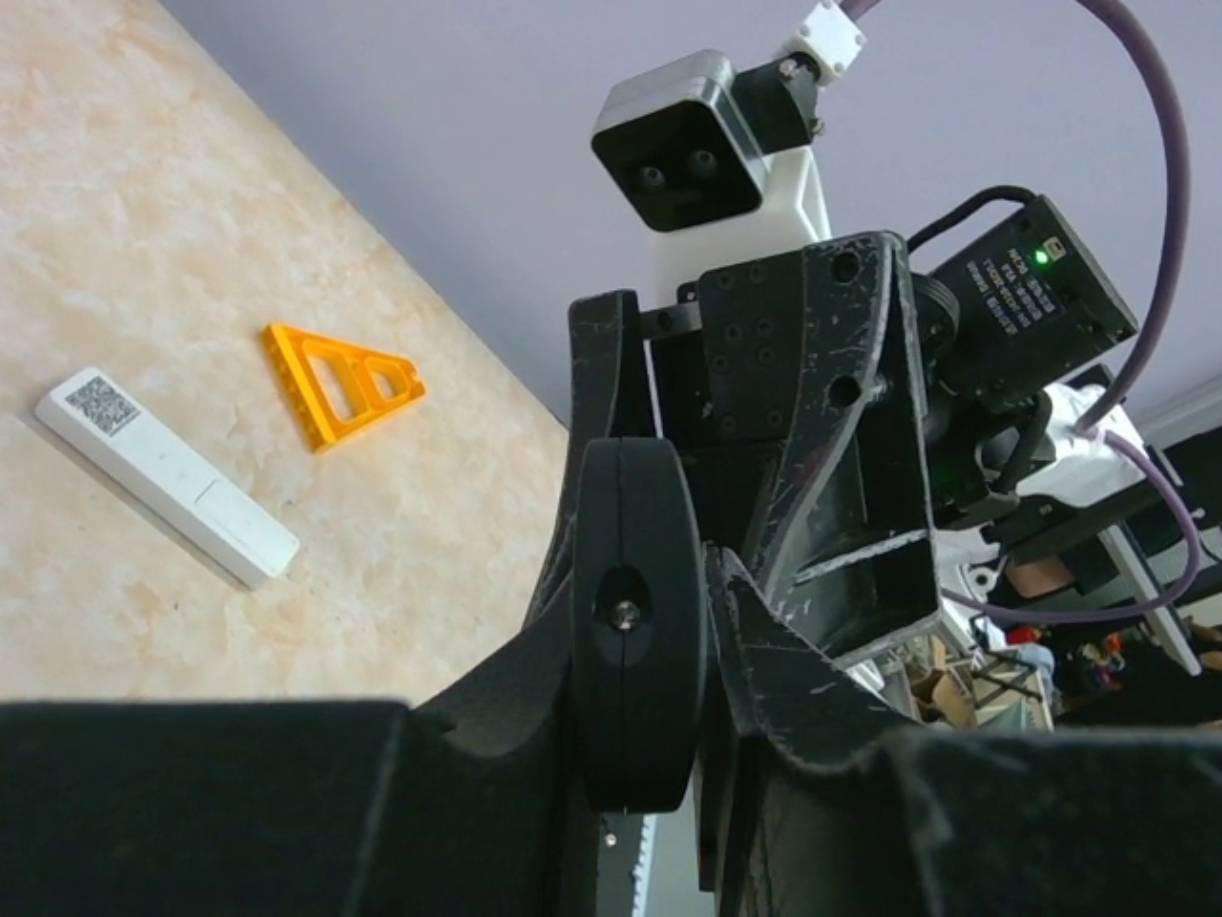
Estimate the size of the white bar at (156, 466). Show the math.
Real size ~ 14.9 cm
Endpoints: (60, 386), (281, 571)
Apparent size = sqrt((281 - 60)**2 + (571 - 386)**2) = 288 px
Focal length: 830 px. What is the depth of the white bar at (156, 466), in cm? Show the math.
Distance = focal length * real size / apparent size = 830 * 14.9 / 288 = 42.9 cm
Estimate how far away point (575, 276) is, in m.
0.823
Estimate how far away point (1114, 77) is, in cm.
67.8
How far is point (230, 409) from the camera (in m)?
0.532
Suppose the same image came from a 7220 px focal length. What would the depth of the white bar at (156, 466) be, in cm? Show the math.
Distance = focal length * real size / apparent size = 7220 * 14.9 / 288 = 373.5 cm
